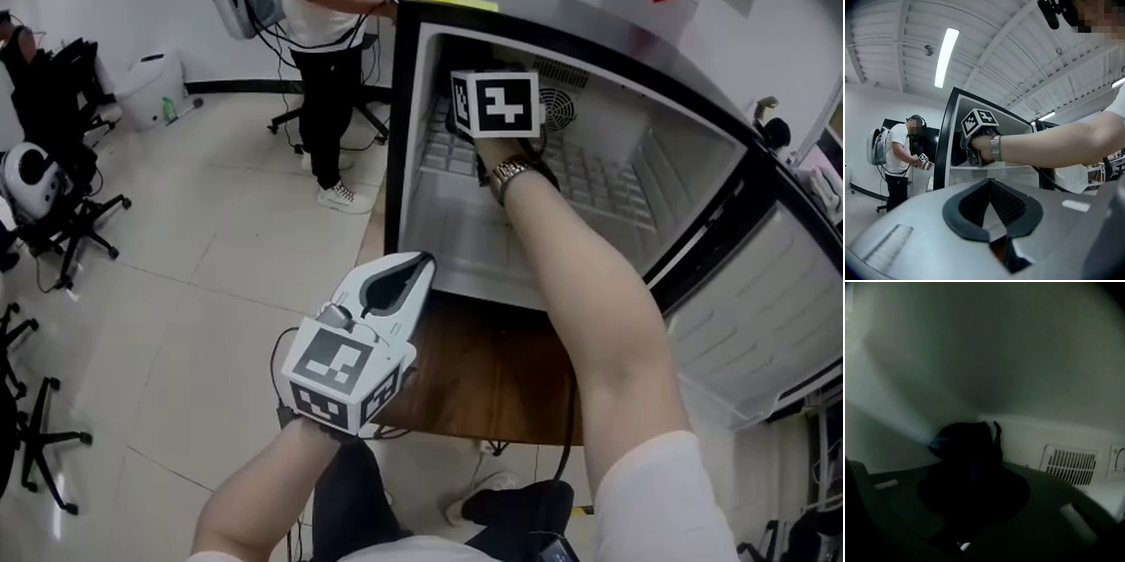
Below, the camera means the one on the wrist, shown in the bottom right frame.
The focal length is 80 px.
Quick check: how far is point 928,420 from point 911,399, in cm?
3 cm
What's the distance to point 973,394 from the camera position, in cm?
9 cm
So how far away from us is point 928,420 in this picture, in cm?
7 cm
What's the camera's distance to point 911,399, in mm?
54 mm
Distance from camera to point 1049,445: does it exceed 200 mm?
no
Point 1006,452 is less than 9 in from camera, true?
yes
